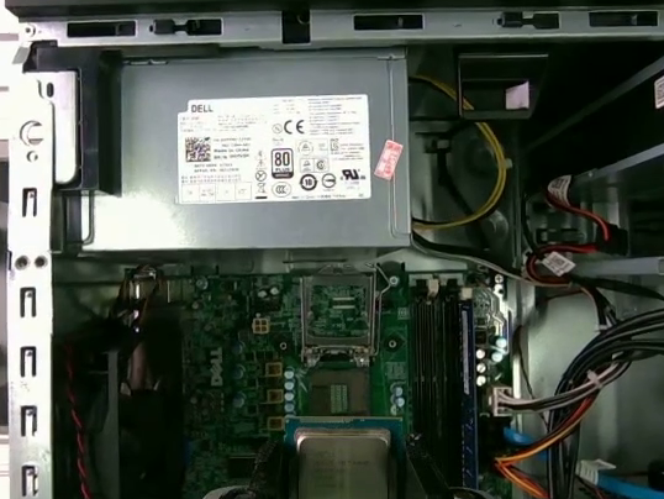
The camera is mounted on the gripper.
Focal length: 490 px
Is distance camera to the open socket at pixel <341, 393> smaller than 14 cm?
No.
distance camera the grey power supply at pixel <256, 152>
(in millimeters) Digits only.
198
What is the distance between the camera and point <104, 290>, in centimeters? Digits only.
23
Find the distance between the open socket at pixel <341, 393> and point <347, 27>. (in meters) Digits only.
0.23
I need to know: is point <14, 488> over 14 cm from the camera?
Yes.
